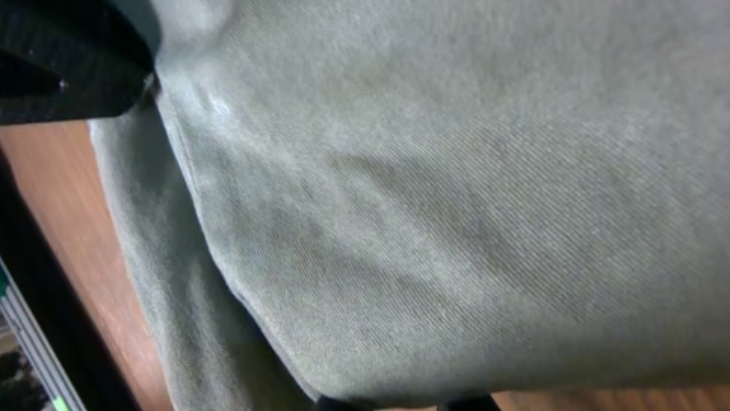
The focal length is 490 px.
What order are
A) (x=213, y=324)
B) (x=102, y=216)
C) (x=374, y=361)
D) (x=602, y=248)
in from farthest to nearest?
1. (x=102, y=216)
2. (x=213, y=324)
3. (x=374, y=361)
4. (x=602, y=248)

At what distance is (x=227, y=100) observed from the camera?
0.296 feet

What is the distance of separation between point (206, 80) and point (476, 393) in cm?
7.1

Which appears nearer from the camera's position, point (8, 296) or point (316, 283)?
point (316, 283)

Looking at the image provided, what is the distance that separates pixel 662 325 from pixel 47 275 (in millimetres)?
297

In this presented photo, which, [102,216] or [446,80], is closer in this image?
[446,80]

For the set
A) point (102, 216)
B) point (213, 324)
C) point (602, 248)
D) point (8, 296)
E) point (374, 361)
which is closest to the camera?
point (602, 248)

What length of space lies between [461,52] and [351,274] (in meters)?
0.040

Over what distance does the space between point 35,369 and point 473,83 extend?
0.322m

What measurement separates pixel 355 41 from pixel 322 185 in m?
0.025

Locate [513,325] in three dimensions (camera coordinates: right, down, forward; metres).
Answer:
(0.020, 0.016, 0.065)

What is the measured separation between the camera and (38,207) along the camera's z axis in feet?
0.842

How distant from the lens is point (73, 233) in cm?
23.7

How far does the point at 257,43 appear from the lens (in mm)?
82

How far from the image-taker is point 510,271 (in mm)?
64

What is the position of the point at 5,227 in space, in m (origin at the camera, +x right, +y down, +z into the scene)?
(-0.188, 0.012, 0.273)

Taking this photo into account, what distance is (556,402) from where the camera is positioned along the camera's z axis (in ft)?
0.307

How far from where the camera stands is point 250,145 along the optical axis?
0.304 ft

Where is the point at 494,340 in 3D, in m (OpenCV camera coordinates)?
(0.018, 0.019, 0.067)

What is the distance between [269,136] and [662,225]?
63 millimetres

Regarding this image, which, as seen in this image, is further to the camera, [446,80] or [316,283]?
[316,283]

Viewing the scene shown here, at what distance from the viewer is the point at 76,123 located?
0.636 ft

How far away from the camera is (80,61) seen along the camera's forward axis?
8.9 cm
